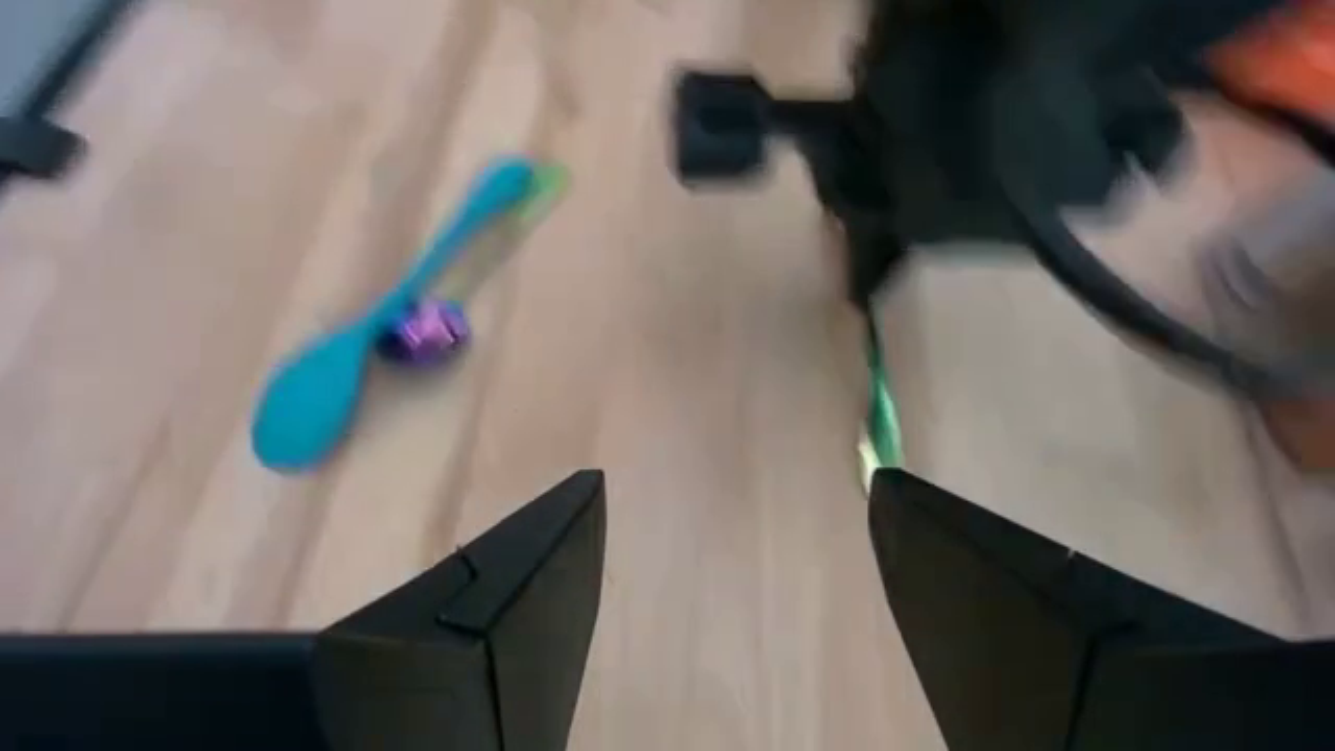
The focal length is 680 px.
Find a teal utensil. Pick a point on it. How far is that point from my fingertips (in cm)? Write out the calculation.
Where the fingertips would meet: pixel (735, 496), depth ≈ 10.9 cm
Teal utensil: pixel (307, 403), depth ≈ 24.4 cm
Ahead = object depth - fingertip depth = 24.4 - 10.9 = 13.5 cm
Right of the fingertips ≈ -14.2 cm
Down from the fingertips ≈ -1.0 cm
Straight-line distance = √(ahead² + right² + down²) = √(13.5² + (-14.2)² + (-1.0)²) = 19.6 cm
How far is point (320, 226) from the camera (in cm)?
27.9
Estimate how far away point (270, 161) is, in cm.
29.0
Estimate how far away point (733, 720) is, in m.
0.22
